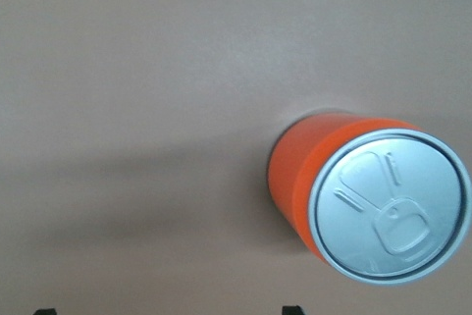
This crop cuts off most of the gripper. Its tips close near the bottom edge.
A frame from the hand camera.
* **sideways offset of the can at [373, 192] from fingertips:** Right by 191 millimeters.
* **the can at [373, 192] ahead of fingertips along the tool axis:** 217 millimeters.
